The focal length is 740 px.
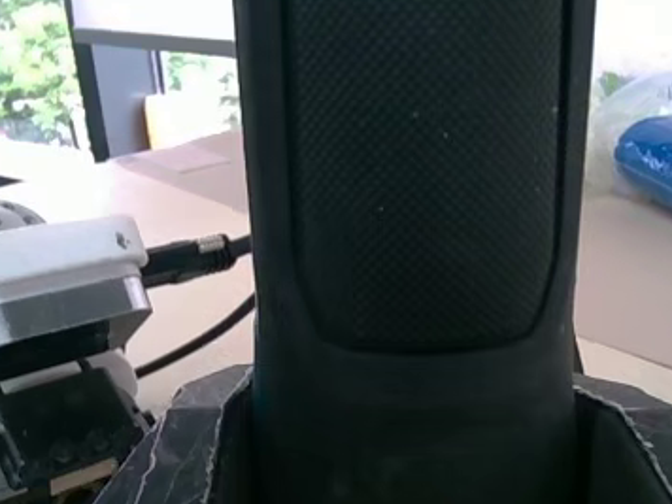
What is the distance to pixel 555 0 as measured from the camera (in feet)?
0.212

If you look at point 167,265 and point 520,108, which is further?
point 167,265

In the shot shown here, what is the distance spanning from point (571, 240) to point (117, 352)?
0.573 ft

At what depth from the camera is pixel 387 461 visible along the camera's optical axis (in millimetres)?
70

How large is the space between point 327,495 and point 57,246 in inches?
4.87

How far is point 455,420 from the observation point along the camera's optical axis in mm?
69

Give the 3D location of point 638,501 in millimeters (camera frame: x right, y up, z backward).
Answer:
(28, -23, -67)

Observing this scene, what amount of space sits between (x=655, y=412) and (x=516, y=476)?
0.017 m

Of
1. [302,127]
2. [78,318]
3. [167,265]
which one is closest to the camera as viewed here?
[302,127]

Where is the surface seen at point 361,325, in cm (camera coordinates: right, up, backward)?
(0.2, -0.7, -6.7)

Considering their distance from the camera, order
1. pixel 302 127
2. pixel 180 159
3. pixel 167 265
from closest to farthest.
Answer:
1. pixel 302 127
2. pixel 167 265
3. pixel 180 159

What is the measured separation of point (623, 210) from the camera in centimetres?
55.7

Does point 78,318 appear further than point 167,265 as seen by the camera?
No

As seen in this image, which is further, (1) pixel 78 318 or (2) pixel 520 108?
(1) pixel 78 318

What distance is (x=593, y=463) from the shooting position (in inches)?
3.07

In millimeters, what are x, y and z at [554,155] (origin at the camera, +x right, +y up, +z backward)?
(20, 9, -68)

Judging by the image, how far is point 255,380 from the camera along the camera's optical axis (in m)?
0.077

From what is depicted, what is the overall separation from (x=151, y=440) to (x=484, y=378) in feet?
0.109

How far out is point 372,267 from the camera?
6.6cm

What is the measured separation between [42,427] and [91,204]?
1.538 feet

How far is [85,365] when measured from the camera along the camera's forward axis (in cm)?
20.9

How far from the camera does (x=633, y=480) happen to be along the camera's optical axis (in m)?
0.069

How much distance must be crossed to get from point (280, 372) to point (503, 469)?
0.024 meters
